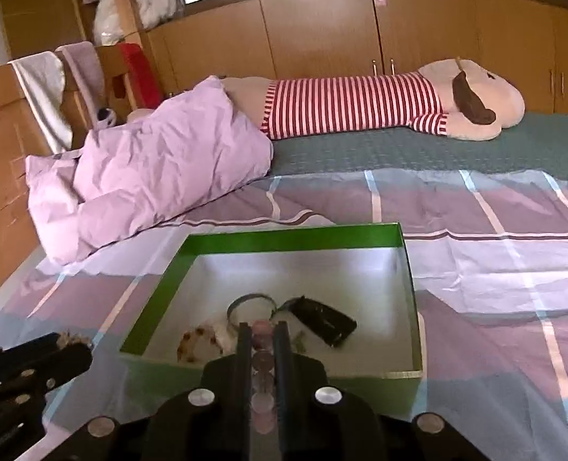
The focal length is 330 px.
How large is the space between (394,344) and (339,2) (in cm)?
108.1

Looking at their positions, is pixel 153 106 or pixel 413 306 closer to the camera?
pixel 413 306

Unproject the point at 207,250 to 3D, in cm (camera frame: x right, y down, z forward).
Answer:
(-10.3, 2.7, 44.0)

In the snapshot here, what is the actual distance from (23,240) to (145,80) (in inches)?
29.09

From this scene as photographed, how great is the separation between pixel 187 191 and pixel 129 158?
15.0cm

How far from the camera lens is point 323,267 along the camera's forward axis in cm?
41.6

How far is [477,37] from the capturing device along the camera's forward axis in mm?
894

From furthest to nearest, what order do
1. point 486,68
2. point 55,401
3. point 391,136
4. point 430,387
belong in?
point 486,68 > point 391,136 > point 55,401 > point 430,387

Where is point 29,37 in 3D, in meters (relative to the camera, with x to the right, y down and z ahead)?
(-1.170, -0.944, 1.004)

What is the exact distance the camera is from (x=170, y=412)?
65 millimetres

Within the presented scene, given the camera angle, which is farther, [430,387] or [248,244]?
[248,244]

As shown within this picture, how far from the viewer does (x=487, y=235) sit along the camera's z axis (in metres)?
0.435

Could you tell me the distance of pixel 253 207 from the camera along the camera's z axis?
61.9 centimetres

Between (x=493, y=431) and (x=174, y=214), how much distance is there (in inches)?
24.27

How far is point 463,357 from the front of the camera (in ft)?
0.917

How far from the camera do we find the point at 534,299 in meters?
0.315

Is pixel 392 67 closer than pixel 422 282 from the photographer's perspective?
No

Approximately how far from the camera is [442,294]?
1.179 feet

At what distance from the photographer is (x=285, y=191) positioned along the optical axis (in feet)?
2.135

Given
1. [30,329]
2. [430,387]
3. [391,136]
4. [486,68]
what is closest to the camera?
[430,387]

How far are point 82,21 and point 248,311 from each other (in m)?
1.460

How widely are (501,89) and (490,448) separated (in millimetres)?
946

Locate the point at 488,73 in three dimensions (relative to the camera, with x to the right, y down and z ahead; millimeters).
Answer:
(630, -487, 787)
